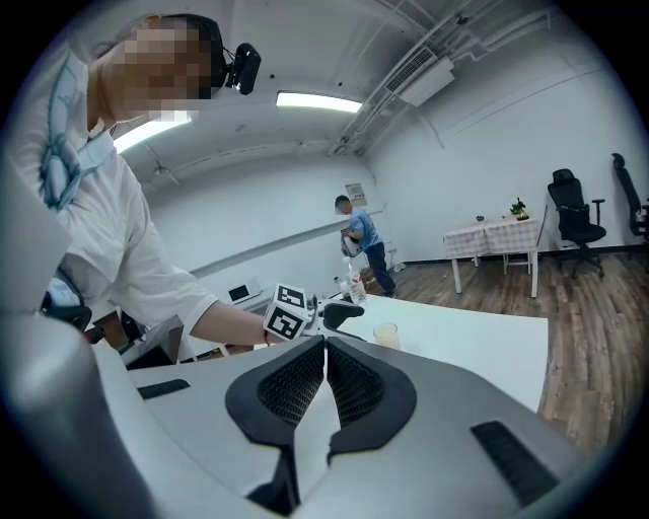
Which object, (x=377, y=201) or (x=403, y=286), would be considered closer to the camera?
(x=403, y=286)

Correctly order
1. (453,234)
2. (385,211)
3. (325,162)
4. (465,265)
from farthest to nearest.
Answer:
(385,211) > (325,162) > (465,265) > (453,234)

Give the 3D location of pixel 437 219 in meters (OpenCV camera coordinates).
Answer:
(2.075, -0.760, 2.398)

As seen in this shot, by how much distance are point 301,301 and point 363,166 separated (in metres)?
3.923

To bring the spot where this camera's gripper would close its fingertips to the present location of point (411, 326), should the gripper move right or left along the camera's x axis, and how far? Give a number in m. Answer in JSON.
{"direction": "right", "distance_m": 0.266}

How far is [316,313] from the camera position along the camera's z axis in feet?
0.977

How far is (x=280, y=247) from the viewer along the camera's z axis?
2.616 metres

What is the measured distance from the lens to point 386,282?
2.117m

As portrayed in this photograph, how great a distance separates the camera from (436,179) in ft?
7.019

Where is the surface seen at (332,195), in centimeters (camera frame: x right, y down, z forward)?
(15.4, -133.1, 296.1)

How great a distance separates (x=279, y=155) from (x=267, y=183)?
2.191 feet

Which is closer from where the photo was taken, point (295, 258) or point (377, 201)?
point (295, 258)

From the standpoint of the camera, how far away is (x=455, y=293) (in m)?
1.548

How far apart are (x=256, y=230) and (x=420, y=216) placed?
3.078 m

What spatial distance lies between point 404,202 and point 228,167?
3456 millimetres

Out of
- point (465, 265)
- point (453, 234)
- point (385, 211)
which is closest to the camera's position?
point (453, 234)

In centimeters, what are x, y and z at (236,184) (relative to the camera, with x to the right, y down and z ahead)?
(-151.4, -131.2, 228.6)

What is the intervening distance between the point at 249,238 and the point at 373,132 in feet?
10.951

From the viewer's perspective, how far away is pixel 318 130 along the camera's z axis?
2389 millimetres

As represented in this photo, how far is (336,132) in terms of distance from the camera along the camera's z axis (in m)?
2.546

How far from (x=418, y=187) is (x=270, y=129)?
111.20 inches

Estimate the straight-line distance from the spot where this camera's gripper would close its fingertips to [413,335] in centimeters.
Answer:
39.5

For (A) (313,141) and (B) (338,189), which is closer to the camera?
(A) (313,141)

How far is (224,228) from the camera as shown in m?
2.225

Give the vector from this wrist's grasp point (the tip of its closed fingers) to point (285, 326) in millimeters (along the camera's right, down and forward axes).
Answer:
(-59, 59, 137)

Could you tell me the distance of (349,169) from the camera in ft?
10.268

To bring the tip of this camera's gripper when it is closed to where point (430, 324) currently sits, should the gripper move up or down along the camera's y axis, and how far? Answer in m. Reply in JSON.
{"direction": "down", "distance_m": 0.132}
